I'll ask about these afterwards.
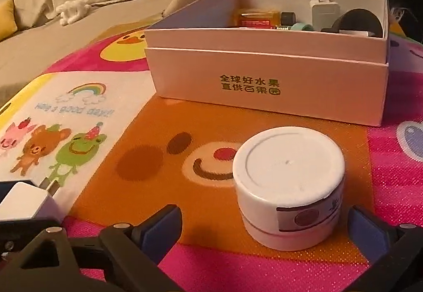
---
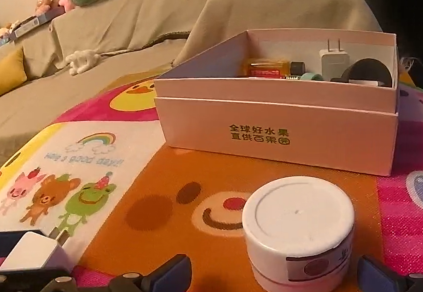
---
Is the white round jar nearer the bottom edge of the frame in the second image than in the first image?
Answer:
yes
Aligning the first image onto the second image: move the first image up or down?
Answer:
down
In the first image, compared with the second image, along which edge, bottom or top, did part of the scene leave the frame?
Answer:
top
